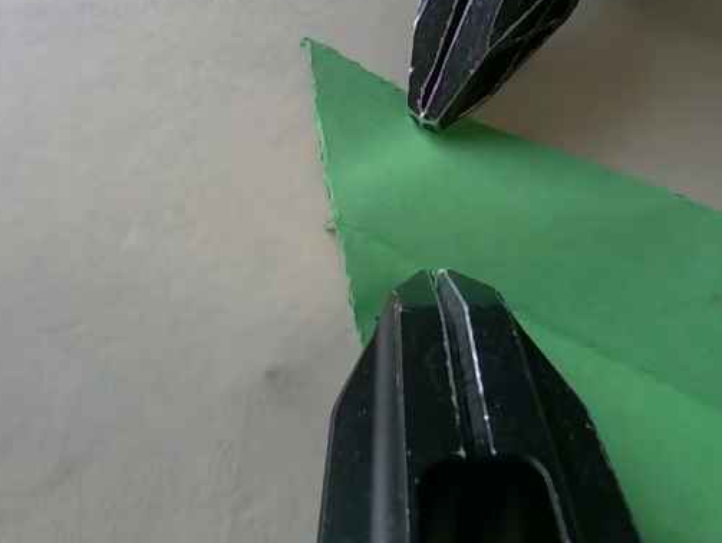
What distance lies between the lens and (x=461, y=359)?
68mm

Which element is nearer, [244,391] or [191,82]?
[244,391]

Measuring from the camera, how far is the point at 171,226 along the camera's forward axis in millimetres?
111

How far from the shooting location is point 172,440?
0.309 feet

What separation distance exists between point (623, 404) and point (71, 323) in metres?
0.10

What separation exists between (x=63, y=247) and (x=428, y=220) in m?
0.07

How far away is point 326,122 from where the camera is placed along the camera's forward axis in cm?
12.3

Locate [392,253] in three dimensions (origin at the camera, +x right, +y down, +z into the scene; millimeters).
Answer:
(6, -3, 106)

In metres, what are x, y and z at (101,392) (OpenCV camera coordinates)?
(-0.044, 0.020, 0.097)

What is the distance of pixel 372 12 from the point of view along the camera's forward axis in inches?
5.44

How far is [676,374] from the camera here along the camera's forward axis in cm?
9.7

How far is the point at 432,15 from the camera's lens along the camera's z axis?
11.6cm

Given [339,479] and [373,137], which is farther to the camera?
[373,137]

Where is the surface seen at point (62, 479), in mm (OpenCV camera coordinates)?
(-47, 33, 92)

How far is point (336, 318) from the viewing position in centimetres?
10.3

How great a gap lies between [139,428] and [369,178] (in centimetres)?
6.1

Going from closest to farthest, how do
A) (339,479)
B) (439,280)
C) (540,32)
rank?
1. (339,479)
2. (439,280)
3. (540,32)

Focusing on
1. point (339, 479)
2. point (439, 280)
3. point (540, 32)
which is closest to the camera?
point (339, 479)

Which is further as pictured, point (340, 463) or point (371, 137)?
point (371, 137)

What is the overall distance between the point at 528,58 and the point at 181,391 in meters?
0.10

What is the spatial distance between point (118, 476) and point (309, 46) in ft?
0.32

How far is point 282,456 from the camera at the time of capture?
0.09 metres
